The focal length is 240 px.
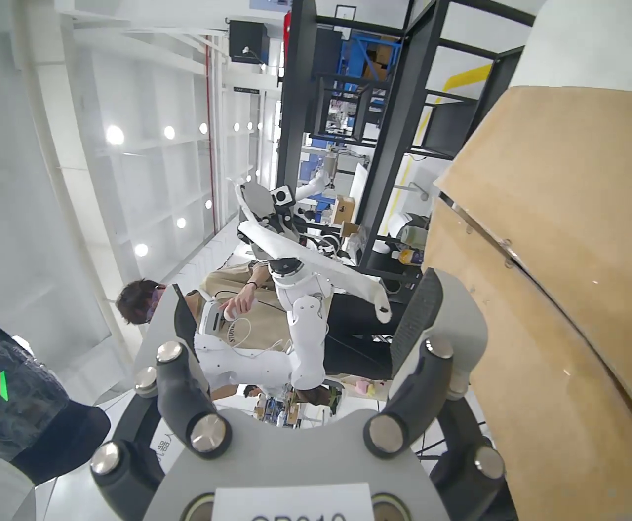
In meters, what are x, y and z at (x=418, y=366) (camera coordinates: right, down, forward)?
(0.032, 0.033, 0.072)

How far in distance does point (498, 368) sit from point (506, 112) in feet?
0.770

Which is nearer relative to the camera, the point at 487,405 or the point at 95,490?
the point at 487,405

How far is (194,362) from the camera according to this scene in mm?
80

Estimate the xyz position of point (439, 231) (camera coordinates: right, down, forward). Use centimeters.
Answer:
(16.5, -3.2, 30.5)

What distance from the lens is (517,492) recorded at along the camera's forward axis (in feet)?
0.473

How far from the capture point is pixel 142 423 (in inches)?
2.74

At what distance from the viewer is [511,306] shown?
18.1cm

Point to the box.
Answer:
(544, 245)

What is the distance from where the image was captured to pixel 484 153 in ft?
0.763

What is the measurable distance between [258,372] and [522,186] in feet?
2.005

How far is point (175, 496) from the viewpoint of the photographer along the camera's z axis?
1.79 inches

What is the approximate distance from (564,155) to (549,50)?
40.0 centimetres

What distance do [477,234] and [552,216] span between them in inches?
2.93

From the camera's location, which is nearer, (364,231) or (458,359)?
(458,359)

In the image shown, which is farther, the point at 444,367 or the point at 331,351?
the point at 331,351

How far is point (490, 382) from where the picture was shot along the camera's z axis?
195 millimetres

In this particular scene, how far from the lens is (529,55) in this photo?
38.2cm
